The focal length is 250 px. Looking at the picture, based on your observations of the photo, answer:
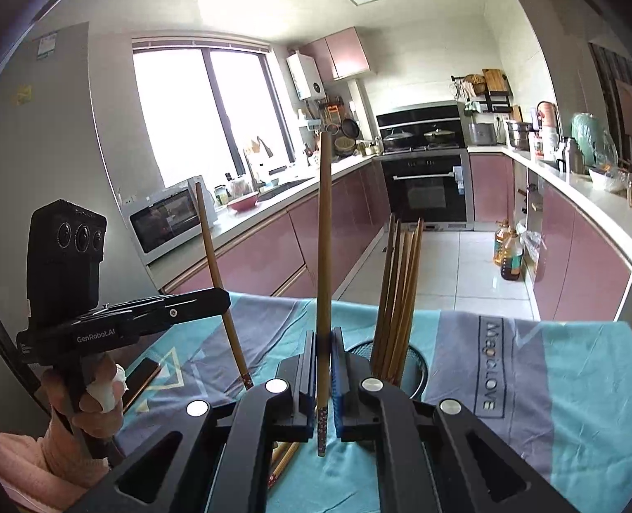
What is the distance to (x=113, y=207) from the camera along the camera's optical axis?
1.618ft

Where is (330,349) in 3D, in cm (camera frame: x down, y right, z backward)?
(4.1, 0.6, -10.8)

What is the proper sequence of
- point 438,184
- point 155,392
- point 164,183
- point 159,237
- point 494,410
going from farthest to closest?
point 438,184, point 164,183, point 159,237, point 155,392, point 494,410

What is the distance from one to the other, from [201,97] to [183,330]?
172.0 centimetres

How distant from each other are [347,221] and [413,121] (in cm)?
136.9

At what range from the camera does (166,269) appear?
2.418ft

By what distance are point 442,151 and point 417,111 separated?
2.004 ft

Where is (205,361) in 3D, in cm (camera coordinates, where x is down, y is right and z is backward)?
(18.8, -20.3, -40.1)

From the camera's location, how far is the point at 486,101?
1725 mm

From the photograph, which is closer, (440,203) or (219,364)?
(219,364)

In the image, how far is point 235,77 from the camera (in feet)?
5.501

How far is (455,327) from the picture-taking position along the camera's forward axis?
30.9cm

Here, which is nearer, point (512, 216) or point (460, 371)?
point (460, 371)

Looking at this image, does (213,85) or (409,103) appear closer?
(213,85)

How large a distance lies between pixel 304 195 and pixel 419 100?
1887 mm

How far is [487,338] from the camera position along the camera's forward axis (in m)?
0.272

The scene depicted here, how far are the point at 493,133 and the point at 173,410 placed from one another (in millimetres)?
2603

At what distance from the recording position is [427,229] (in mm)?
2275

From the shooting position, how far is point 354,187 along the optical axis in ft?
6.284

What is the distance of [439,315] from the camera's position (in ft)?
1.116

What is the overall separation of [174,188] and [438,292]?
156.6 cm

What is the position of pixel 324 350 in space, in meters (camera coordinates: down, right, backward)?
(0.042, 0.004, -0.107)

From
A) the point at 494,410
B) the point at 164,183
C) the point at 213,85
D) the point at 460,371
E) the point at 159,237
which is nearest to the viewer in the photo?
the point at 494,410
